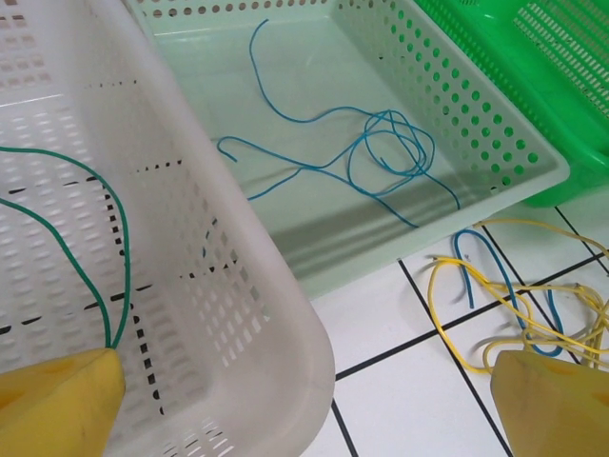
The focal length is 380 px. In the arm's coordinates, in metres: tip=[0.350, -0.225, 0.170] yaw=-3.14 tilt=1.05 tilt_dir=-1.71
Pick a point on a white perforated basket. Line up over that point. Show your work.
White perforated basket: pixel (284, 314)
Spot straight below the gripper: (267, 405)
Gap right in the picture ≈ 0.004 m
Gap up in the picture ≈ 0.034 m
Picture right, in the arm's axes = (cos(yaw), sin(yaw)) = (cos(-3.14), sin(-3.14)) = (-1.000, -0.002)
Picture up, in the arm's axes = (-sin(yaw), cos(yaw)) = (0.002, -1.000)
Move = gap right × picture right + gap up × picture up = 0.004 × (-1.000, -0.002) + 0.034 × (0.002, -1.000) = (-0.004, -0.034) m
Target = tip + move = (0.350, -0.225) + (-0.004, -0.034) = (0.346, -0.259) m
Length of the move = √((-0.004)² + (-0.034)²) = 0.034 m
Lined up before moving (within 0.02 m)? 0.034 ≥ 0.02, so no
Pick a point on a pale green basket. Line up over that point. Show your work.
Pale green basket: pixel (458, 105)
Spot straight below the gripper: (267, 405)
Gap right in the picture ≈ 0.168 m
Gap up in the picture ≈ 0.264 m
Picture right, in the arm's axes = (cos(yaw), sin(yaw)) = (cos(-3.14), sin(-3.14)) = (-1.000, -0.002)
Picture up, in the arm's axes = (-sin(yaw), cos(yaw)) = (0.002, -1.000)
Move = gap right × picture right + gap up × picture up = 0.168 × (-1.000, -0.002) + 0.264 × (0.002, -1.000) = (-0.167, -0.264) m
Target = tip + move = (0.350, -0.225) + (-0.167, -0.264) = (0.183, -0.489) m
Length of the move = √((-0.167)² + (-0.264)²) = 0.312 m
Lined up before moving (within 0.02 m)? 0.312 ≥ 0.02, so no
